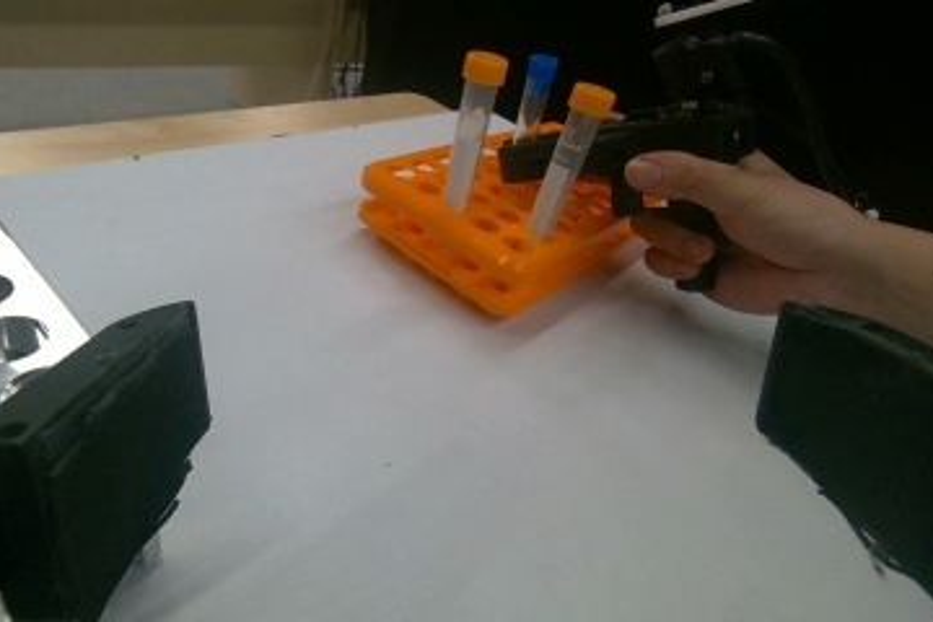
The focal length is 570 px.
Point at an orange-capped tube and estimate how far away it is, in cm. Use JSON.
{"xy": [485, 66], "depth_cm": 27.1}
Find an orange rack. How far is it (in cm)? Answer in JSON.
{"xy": [472, 247], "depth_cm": 30.2}
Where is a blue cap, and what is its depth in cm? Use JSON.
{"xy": [542, 63], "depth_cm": 31.9}
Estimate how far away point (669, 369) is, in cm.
33.3
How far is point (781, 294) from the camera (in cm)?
32.2
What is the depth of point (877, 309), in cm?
29.8
